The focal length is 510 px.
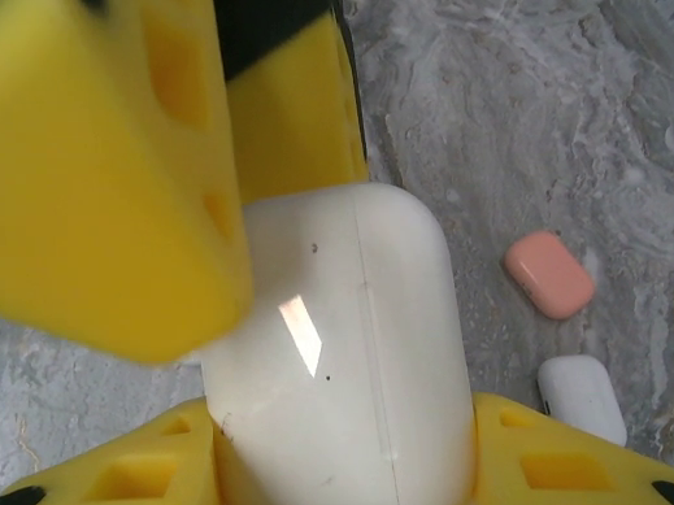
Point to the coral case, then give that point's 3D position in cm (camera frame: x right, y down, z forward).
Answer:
(548, 273), at (14.2, 1.4, 33.9)

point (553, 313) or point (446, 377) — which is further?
point (553, 313)

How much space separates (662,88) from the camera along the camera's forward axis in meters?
0.48

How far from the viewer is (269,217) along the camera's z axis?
81mm

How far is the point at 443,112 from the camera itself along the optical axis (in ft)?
1.36

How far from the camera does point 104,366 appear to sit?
283 millimetres

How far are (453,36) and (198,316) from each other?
47.3 centimetres

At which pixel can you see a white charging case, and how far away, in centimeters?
(338, 368), 7.7 centimeters

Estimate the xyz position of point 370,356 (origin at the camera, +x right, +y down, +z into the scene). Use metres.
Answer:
(0.005, 0.016, 0.077)

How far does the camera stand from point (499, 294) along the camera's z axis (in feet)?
1.14

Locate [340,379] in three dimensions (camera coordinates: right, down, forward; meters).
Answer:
(0.001, 0.019, 0.077)

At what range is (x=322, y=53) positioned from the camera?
104 millimetres

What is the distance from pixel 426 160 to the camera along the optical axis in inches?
15.33

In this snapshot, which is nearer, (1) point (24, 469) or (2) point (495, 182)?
(1) point (24, 469)

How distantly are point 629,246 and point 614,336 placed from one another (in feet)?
0.27

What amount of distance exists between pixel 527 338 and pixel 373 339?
290 mm

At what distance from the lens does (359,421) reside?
77 mm

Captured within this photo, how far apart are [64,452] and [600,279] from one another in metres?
0.36
